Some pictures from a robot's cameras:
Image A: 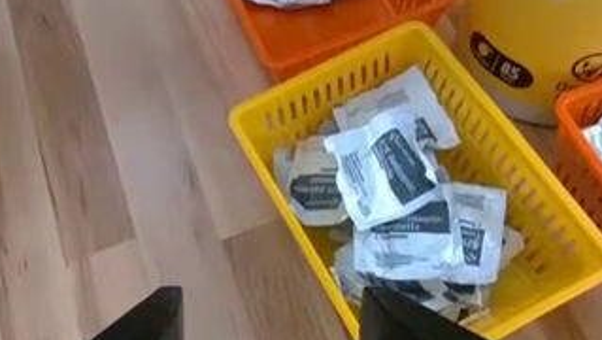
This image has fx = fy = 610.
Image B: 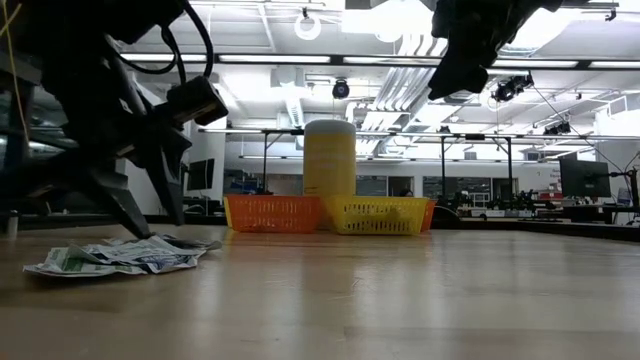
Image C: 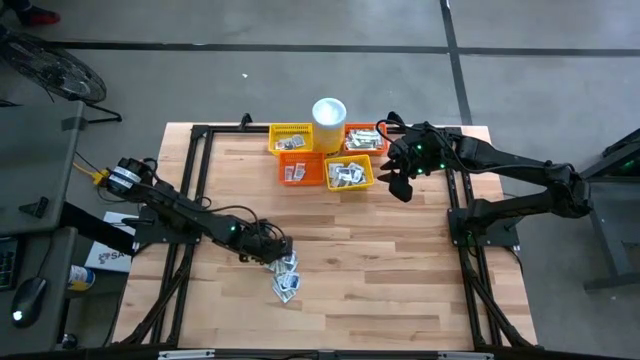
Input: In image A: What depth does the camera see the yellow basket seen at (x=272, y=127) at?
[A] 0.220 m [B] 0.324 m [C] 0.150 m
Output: [B]
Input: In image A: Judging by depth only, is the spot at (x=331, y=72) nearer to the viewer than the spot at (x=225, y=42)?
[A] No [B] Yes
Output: [B]
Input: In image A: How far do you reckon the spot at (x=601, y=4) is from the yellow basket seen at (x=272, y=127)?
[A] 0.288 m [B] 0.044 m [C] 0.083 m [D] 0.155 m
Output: [D]
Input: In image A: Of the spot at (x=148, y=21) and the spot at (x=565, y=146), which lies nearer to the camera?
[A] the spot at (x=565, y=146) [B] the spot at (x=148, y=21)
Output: [A]
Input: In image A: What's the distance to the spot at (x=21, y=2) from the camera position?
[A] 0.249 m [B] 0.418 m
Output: [B]
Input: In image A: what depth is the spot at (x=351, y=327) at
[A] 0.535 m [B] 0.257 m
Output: [B]
